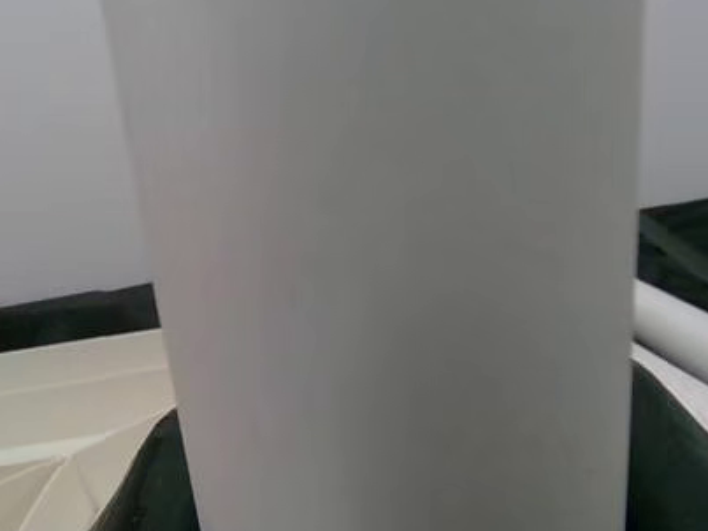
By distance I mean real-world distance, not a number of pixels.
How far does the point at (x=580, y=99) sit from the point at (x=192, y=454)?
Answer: 4.3 centimeters
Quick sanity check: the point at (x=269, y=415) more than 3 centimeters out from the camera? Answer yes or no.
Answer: yes
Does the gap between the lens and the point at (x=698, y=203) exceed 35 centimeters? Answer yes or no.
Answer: yes
